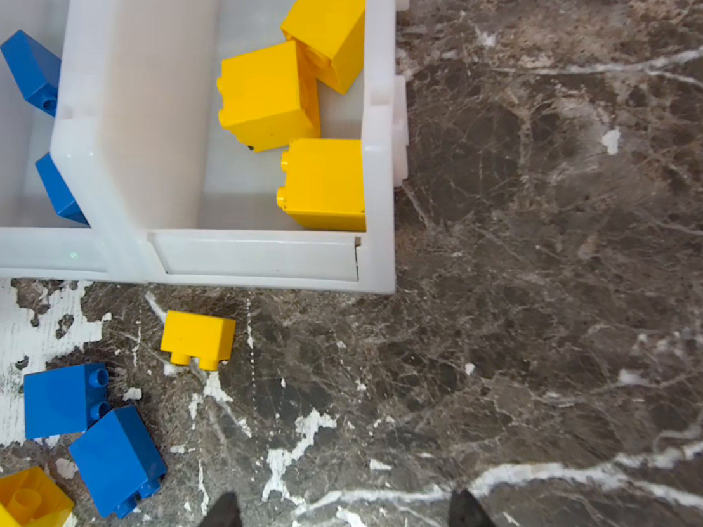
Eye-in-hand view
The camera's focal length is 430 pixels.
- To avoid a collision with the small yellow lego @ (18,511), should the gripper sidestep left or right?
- Right.
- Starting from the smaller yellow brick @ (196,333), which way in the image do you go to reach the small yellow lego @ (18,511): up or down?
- Down.
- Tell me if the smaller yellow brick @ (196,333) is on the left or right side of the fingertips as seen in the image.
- Left.
